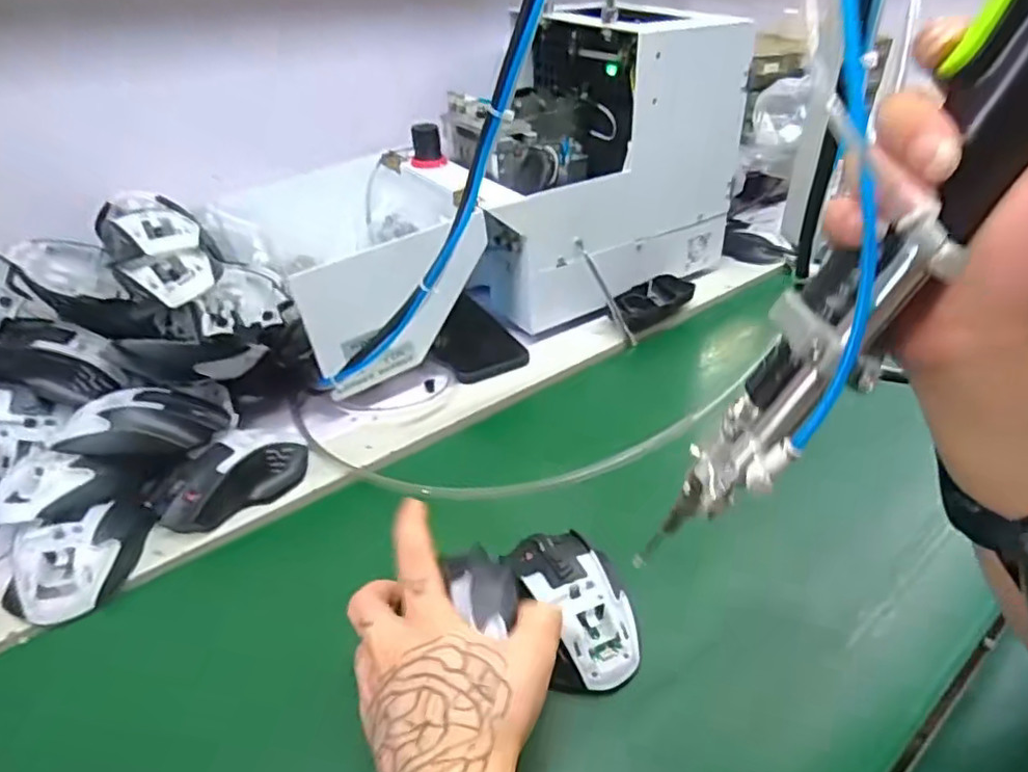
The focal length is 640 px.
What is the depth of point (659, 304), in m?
0.715
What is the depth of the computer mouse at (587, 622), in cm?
41.1
